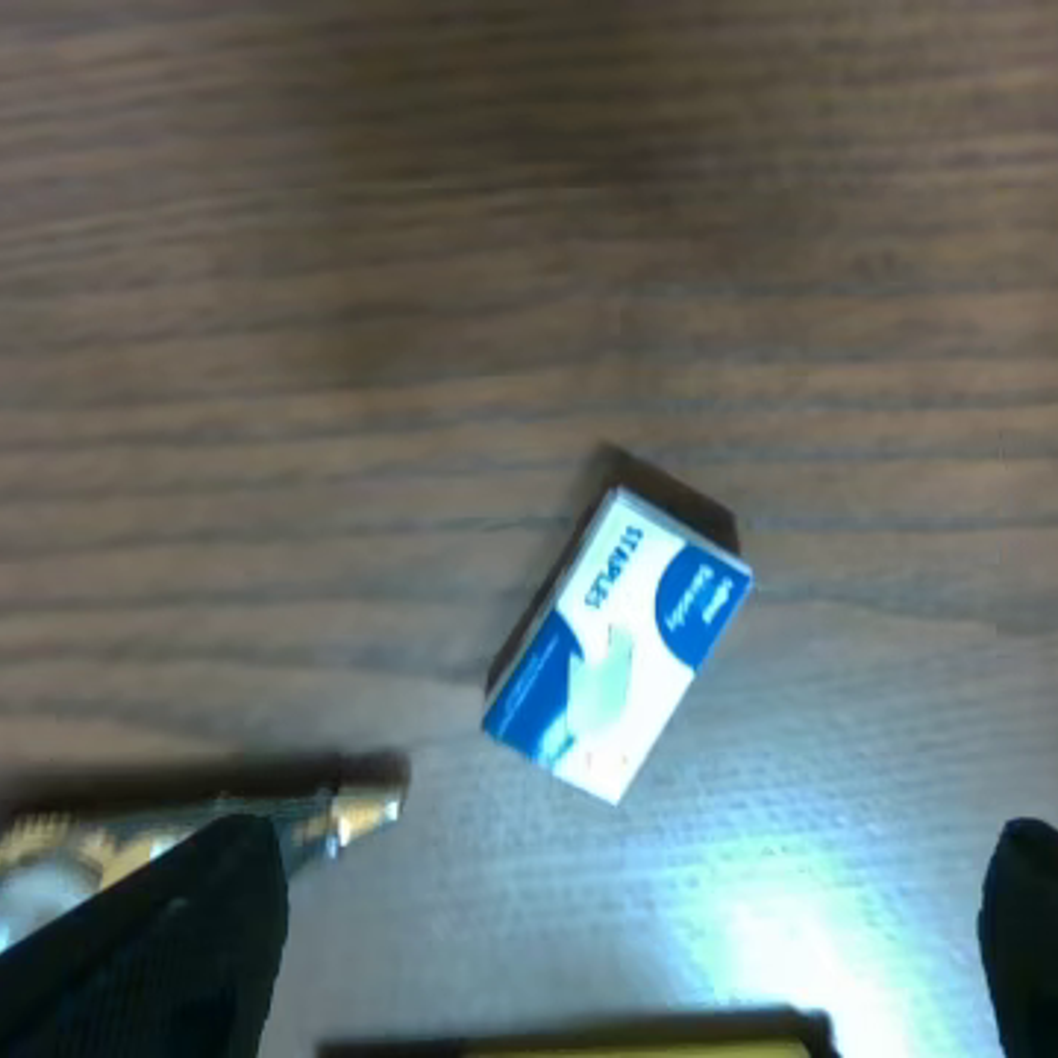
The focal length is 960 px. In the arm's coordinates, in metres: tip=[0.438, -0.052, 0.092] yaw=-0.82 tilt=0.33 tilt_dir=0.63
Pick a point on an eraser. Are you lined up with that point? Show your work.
Eraser: pixel (650, 589)
Where the gripper would land: (604, 652)
Error right in the image ≈ 0.009 m
Error up in the image ≈ 0.012 m
Image right, in the arm's axes = (cos(yaw), sin(yaw)) = (cos(-0.82), sin(-0.82)) = (0.682, -0.731)
Image up, in the arm's axes = (-sin(yaw), cos(yaw)) = (0.731, 0.682)
Move = error right × image right + error up × image up = 0.009 × (0.682, -0.731) + 0.012 × (0.731, 0.682) = (0.015, 0.002) m
Target = tip + move = (0.438, -0.052) + (0.015, 0.002) = (0.453, -0.050) m
Length of the move = √(0.015² + 0.002²) = 0.015 m
Lined up (within 0.02 m)? 0.015 < 0.02, so yes
